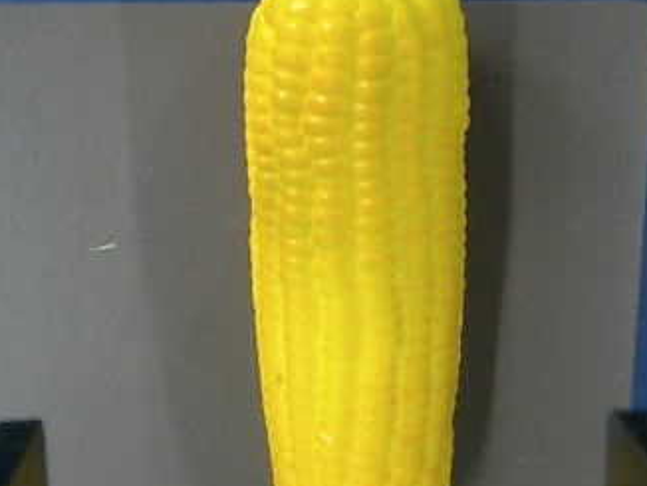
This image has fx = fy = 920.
fingertips to the corn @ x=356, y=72 along approach axis: 0.036 m
the corn lateral offset from the gripper axis: 0.009 m to the right
